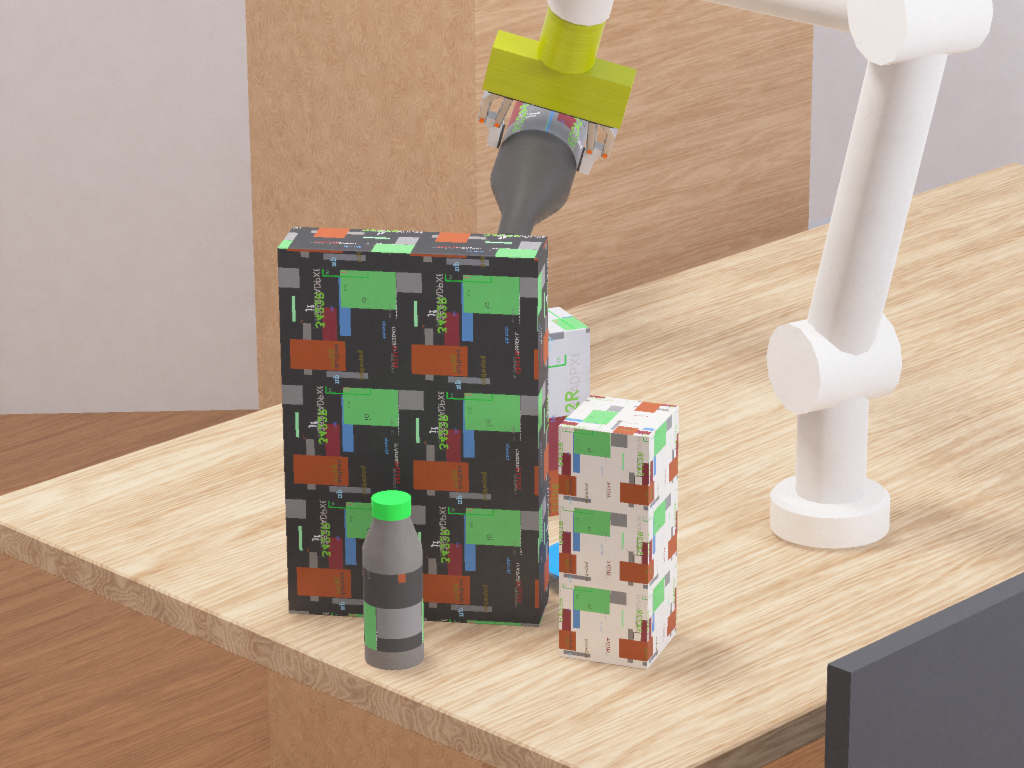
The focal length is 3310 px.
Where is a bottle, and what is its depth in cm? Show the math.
Pixel: (392, 585)
Endpoints: (391, 491), (394, 669)
Span in pixels = √((394 − 391)² + (669 − 491)²) = 178 px
Real span ≈ 13.9 cm
Depth = focal length × real span / span in pixels = 3310 × 13.9 / 178 = 258.5 cm
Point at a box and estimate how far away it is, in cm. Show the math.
Pixel: (618, 531)
Endpoints: (616, 664), (619, 399)
Span in pixels = √((619 − 616)² + (664 − 399)²) = 265 px
Real span ≈ 20.4 cm
Depth = focal length × real span / span in pixels = 3310 × 20.4 / 265 = 254.8 cm
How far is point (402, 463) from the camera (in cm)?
259.5
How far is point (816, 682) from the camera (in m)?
2.524
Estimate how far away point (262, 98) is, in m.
3.998
